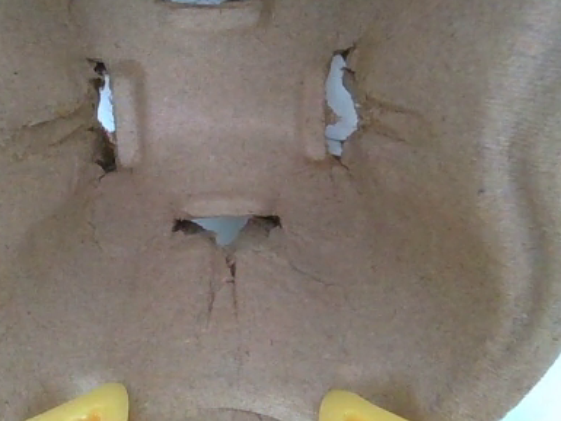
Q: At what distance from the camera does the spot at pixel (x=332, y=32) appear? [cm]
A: 10.3
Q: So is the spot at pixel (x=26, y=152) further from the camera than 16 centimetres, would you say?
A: Nope.
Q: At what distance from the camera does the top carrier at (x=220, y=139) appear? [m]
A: 0.111
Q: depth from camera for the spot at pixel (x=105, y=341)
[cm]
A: 9.7
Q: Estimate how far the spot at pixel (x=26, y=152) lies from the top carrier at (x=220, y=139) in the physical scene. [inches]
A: 1.4
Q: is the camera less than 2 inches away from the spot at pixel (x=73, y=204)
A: Nope.
